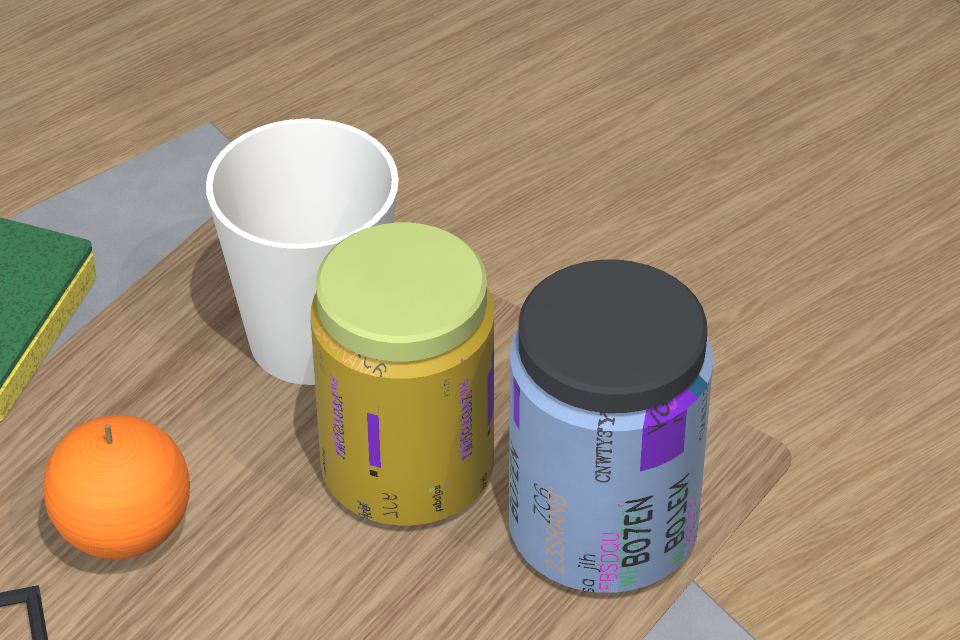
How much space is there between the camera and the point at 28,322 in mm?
1199

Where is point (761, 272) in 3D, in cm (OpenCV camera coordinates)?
(23.3, -3.9, 214.5)

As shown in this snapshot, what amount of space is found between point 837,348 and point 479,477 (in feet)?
3.236

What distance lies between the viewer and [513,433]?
1.084 meters

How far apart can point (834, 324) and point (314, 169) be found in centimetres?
97.7

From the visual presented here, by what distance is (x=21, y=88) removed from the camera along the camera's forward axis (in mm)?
2311

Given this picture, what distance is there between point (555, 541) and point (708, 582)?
32.95 inches

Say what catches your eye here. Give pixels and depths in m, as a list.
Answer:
- jar (404, 373): 1.071 m

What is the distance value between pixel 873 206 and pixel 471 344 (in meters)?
1.174

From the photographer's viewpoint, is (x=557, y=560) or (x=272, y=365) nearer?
(x=557, y=560)

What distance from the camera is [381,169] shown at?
1173mm

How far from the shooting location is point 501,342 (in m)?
1.224

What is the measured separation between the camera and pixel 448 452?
43.75 inches

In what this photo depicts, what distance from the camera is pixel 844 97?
2.300m

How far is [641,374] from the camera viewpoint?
1032mm

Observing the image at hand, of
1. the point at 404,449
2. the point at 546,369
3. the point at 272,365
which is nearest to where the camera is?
the point at 546,369

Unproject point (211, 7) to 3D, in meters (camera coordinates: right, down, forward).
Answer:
(-0.247, -0.288, 2.391)

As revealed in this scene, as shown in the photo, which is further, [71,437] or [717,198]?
[717,198]
